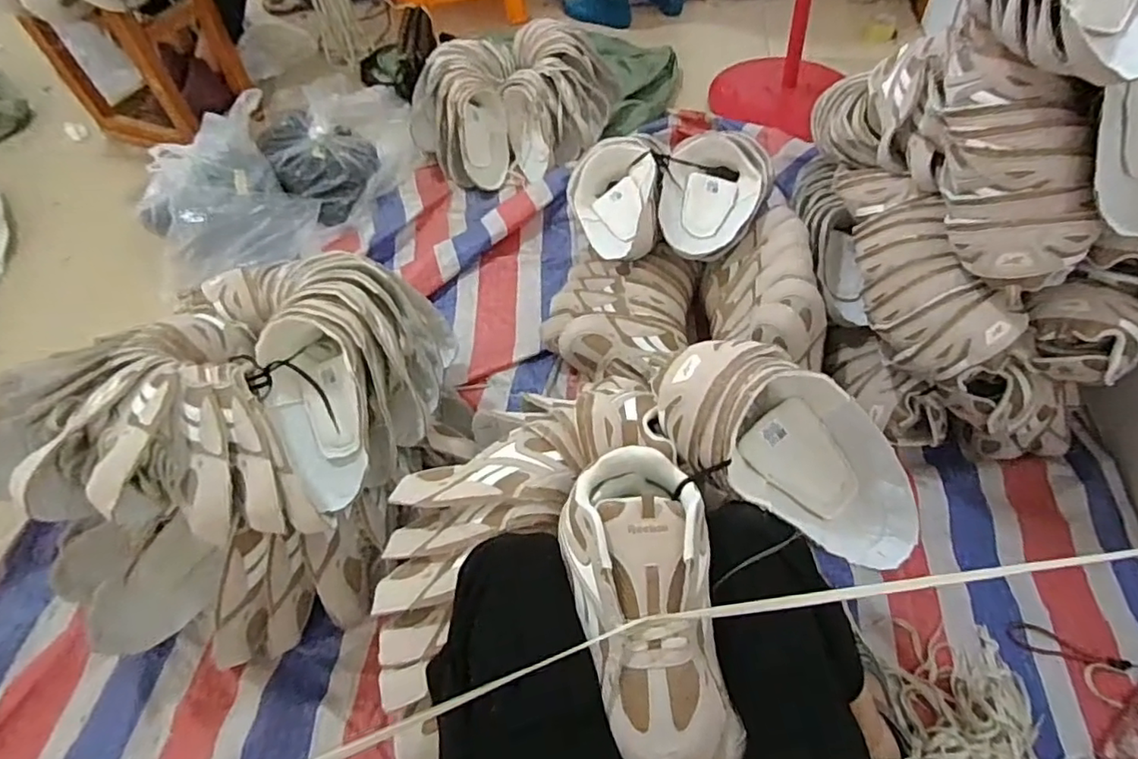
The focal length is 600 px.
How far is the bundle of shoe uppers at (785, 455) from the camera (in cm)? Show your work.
Opposite edges: (657, 377), (918, 529)
Physical size: about 31.0 cm
Size in pixels = sqrt((918 - 657)^2 + (529 - 377)^2) = 302 px
Distance from the camera = focal length * physical size / size in pixels = 600 * 31.0 / 302 = 61.6 cm
